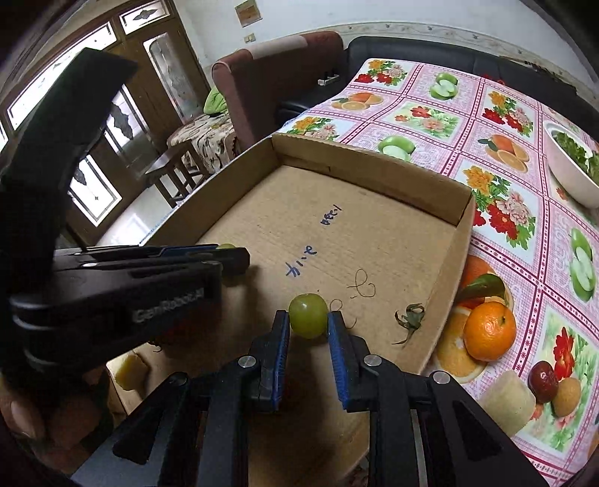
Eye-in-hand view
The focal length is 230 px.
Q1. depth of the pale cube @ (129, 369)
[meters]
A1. That's 0.119 meters.

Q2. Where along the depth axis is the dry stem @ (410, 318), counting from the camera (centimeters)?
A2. Somewhere near 12.0 centimeters.

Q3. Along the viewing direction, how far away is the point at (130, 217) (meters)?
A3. 2.050 meters from the camera.

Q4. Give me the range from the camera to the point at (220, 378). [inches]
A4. It's about 2.5 inches away.

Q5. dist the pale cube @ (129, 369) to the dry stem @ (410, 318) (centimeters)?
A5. They're about 19.7 centimeters apart.

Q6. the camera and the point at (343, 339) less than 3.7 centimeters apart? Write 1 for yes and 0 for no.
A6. 0

